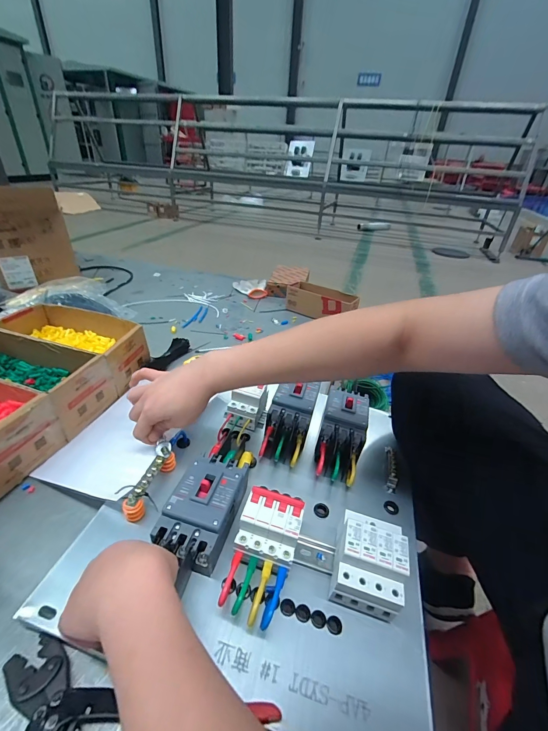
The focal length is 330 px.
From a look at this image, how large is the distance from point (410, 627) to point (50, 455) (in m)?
0.575

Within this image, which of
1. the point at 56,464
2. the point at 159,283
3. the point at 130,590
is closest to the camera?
the point at 130,590

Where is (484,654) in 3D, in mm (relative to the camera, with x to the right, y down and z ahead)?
(336, 460, 518)

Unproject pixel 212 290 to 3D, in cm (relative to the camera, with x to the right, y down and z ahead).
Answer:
(-23.5, -28.9, 125.1)

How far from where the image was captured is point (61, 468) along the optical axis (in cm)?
51.6

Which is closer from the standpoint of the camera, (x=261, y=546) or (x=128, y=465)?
(x=261, y=546)

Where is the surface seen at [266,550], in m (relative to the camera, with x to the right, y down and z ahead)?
(-0.009, 0.214, 0.377)

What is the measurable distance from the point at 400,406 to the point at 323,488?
241mm

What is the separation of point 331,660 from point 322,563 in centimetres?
9.3

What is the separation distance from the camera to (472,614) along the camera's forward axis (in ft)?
2.037

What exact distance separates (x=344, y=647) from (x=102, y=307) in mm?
963

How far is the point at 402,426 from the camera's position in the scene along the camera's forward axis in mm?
644

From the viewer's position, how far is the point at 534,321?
11.42 inches

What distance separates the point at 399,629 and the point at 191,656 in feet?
0.861

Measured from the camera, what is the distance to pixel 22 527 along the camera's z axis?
45.8cm

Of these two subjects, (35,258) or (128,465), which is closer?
(128,465)

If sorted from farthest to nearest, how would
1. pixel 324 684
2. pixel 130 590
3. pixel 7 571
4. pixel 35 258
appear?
1. pixel 35 258
2. pixel 7 571
3. pixel 324 684
4. pixel 130 590

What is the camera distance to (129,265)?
1418 millimetres

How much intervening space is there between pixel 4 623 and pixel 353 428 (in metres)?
0.503

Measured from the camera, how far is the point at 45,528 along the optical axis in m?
0.456

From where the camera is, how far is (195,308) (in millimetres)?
1096

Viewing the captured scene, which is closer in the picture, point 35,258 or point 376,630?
point 376,630

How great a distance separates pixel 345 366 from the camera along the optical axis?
42.0 cm
